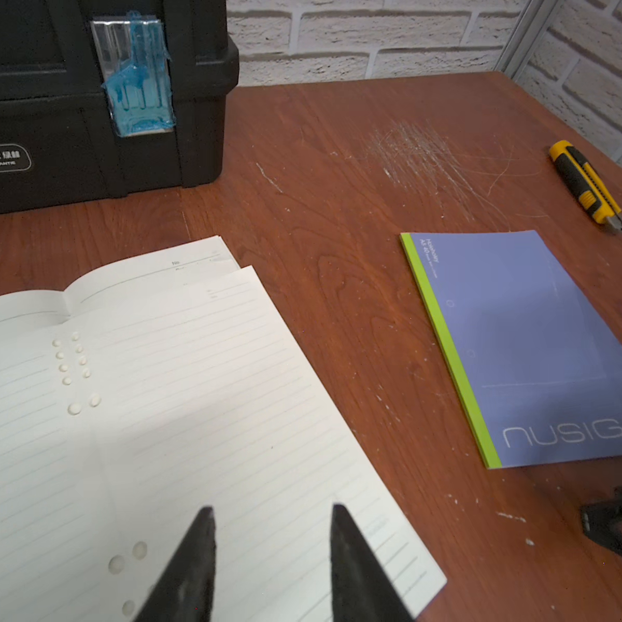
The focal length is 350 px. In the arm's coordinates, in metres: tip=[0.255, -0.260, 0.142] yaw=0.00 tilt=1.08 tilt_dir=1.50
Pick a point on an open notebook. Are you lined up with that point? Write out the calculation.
Open notebook: at (1, 430)
Where the gripper would land, going straight down: (245, 548)
Error right in the image ≈ -0.154 m
Error up in the image ≈ 0.058 m
Image right, in the arm's axes = (cos(yaw), sin(yaw)) = (cos(0.00), sin(0.00)) = (1.000, 0.000)
Image up, in the arm's axes = (-sin(yaw), cos(yaw)) = (0.000, 1.000)
Move = error right · image right + error up · image up = -0.154 · (1.000, 0.000) + 0.058 · (0.000, 1.000) = (-0.154, 0.058) m
Target = tip + move = (0.255, -0.260) + (-0.154, 0.058) = (0.101, -0.202) m
Length of the move = √((-0.154)² + 0.058²) = 0.165 m
Lined up (within 0.02 m)? 0.165 ≥ 0.02, so no
